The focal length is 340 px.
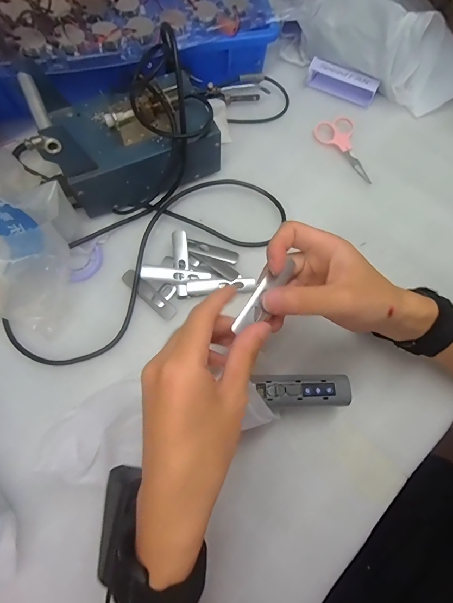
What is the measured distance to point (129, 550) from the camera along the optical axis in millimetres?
203

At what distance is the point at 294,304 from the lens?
24.7cm

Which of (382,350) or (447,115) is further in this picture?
(447,115)

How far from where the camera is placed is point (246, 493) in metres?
0.324

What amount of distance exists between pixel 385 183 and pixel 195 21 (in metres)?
0.312

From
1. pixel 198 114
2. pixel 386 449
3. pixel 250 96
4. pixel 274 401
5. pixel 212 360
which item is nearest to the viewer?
pixel 212 360

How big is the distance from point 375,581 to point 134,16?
0.763 m

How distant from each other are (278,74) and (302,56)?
0.146 ft

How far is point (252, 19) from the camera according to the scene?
43.0 centimetres

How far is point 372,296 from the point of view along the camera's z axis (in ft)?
0.870

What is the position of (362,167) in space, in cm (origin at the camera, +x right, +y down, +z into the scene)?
(18.1, -17.9, 45.4)

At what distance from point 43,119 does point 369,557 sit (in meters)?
0.642

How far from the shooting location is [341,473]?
0.340 metres

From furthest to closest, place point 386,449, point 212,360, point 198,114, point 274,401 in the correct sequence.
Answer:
point 198,114, point 386,449, point 274,401, point 212,360

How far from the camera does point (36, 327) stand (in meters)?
0.353

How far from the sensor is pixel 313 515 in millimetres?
327

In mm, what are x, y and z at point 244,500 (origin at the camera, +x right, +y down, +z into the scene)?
(17, 188, 321)

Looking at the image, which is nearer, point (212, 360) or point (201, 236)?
point (212, 360)

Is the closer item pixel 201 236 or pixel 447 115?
pixel 201 236

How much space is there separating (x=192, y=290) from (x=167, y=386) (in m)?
0.206

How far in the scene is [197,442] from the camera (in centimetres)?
18.9

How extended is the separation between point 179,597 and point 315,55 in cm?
63.1

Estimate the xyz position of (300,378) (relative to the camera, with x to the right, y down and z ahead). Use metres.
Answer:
(0.071, 0.074, 0.327)
